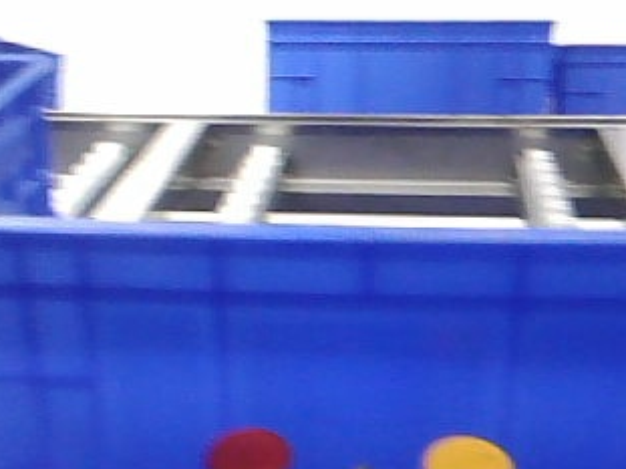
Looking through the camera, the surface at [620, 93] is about 1.457 metres away.
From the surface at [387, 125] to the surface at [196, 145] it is 0.205 metres.
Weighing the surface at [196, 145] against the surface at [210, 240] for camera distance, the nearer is the surface at [210, 240].
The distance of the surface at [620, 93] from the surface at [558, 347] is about 1.105 metres.
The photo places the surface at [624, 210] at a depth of 0.988 metres.
